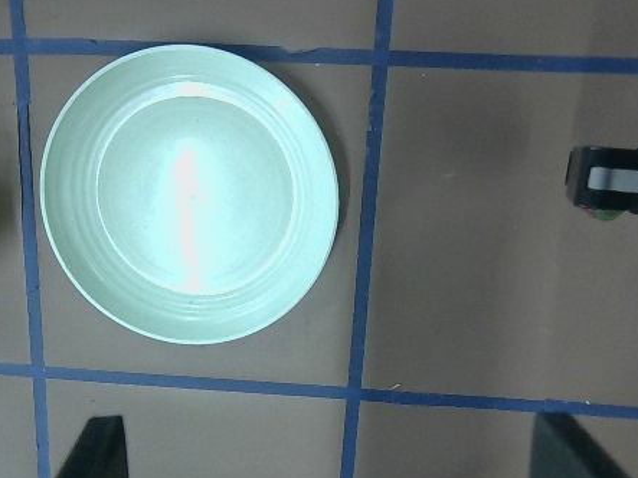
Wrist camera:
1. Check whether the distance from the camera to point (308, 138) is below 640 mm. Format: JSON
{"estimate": true}
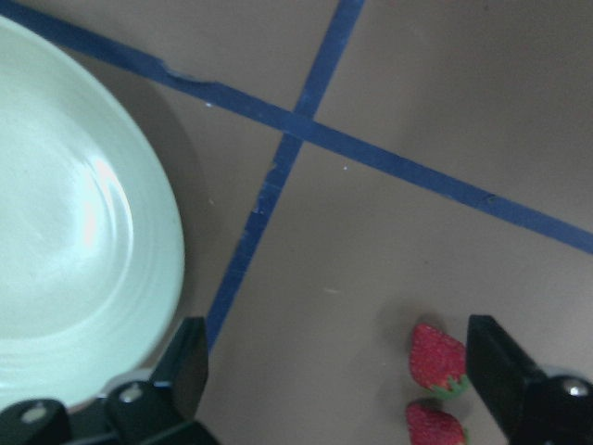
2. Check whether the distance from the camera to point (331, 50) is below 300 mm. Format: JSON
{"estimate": true}
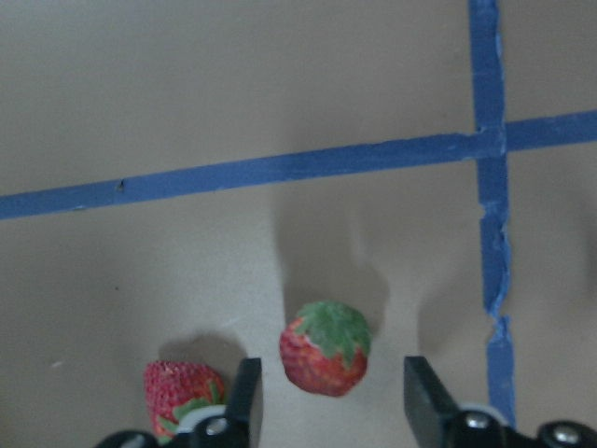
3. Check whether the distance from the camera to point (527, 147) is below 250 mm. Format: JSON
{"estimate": true}
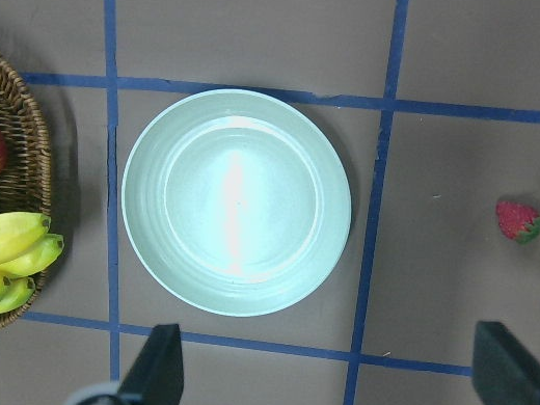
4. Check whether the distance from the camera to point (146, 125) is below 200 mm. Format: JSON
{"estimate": false}
